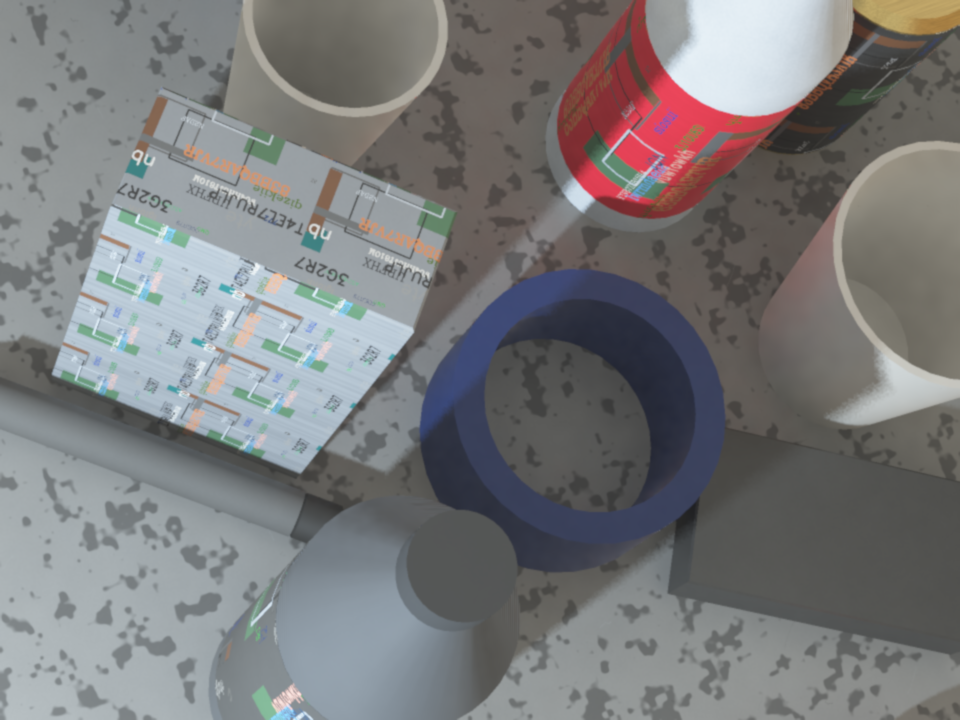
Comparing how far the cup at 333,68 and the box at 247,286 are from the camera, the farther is the cup.
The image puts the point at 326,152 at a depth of 0.81 metres.
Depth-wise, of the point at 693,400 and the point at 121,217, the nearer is the point at 121,217.
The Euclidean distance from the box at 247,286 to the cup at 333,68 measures 0.19 metres.
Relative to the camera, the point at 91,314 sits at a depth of 0.76 metres.
